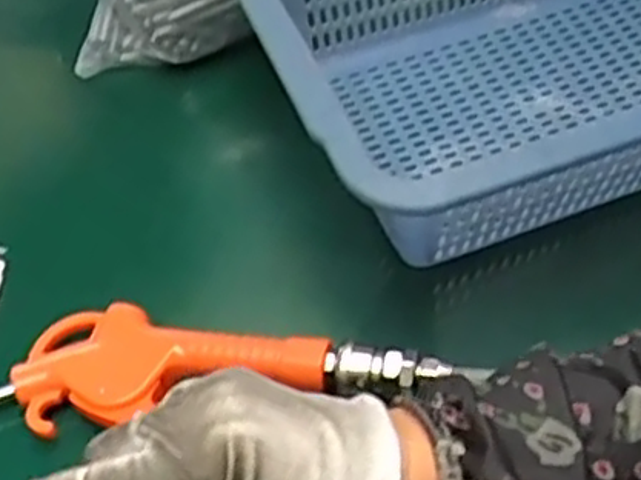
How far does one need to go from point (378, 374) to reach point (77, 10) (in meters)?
0.398

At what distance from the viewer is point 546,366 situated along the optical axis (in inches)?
14.02

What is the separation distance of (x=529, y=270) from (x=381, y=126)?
0.128m

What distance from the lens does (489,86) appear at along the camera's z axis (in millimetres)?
559

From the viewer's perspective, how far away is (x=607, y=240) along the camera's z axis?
0.481 metres

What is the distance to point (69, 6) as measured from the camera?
2.248 ft

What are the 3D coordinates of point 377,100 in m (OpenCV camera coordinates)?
(0.034, -0.082, 0.557)

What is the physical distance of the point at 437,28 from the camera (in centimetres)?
58.6

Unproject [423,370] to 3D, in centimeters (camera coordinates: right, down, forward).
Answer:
(4.6, 5.7, 40.9)

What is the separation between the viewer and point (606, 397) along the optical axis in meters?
0.339

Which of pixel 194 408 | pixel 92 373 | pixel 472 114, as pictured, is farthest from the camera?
pixel 472 114

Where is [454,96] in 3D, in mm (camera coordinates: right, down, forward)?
(80, -85, 559)

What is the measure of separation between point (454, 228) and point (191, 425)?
18.1cm

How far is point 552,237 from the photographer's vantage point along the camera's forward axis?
0.479m

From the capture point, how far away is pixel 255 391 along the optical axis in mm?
328

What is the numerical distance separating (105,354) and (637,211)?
279 millimetres

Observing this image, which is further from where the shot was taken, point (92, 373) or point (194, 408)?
point (92, 373)

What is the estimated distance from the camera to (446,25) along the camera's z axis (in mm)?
587

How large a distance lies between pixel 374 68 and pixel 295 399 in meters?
0.287

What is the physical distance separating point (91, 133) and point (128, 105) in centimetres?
3.9

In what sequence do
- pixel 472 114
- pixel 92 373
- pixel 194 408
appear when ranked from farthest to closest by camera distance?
1. pixel 472 114
2. pixel 92 373
3. pixel 194 408

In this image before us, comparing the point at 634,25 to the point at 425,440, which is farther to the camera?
the point at 634,25
